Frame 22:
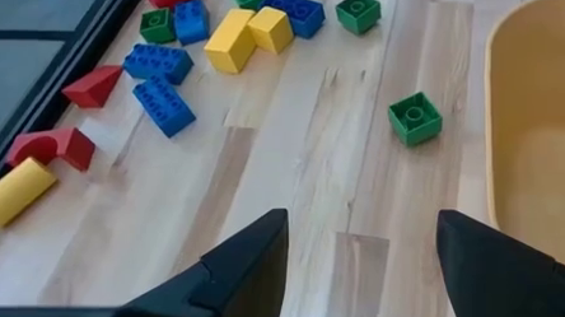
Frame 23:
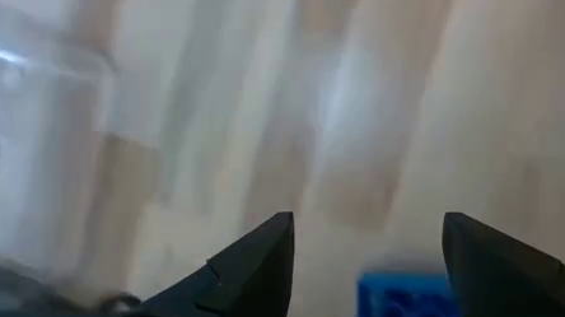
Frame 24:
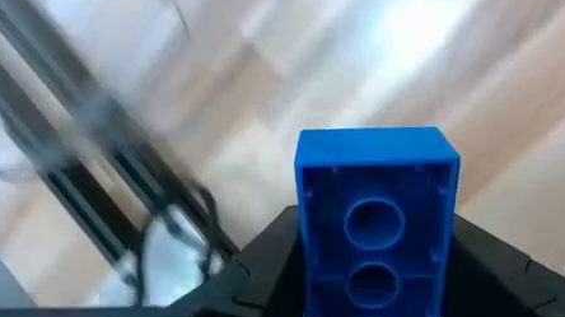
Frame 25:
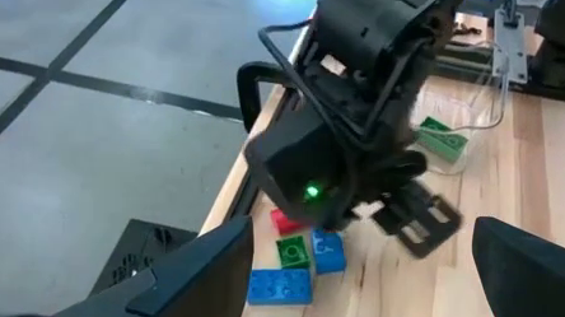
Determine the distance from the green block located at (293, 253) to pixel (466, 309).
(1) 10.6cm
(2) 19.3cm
2
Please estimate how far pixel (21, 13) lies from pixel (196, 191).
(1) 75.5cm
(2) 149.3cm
2
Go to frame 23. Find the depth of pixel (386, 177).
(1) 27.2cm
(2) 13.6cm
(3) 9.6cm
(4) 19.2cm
4
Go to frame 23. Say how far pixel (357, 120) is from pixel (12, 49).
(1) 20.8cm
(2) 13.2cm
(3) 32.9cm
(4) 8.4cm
1
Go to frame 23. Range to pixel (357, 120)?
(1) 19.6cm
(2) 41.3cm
1
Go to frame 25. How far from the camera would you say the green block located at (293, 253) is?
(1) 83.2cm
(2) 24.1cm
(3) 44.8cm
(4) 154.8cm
3
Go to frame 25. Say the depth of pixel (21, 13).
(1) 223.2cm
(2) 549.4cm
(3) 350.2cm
1
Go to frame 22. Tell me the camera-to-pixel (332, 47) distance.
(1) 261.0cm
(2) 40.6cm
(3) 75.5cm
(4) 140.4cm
2
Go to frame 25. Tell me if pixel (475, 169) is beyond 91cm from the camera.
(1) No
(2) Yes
1
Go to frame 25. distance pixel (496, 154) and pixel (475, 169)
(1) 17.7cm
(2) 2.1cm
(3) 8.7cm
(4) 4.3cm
4
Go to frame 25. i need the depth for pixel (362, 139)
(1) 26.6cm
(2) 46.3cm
1
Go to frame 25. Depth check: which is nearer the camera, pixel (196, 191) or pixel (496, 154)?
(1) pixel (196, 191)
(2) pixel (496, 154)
2
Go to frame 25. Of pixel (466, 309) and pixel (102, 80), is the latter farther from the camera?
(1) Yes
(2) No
1
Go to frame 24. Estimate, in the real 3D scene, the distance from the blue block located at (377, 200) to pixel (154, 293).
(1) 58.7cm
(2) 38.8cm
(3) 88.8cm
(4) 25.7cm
4
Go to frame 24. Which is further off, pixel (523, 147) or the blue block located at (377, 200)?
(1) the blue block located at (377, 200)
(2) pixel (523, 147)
2
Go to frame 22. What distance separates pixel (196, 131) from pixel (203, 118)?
1.5cm
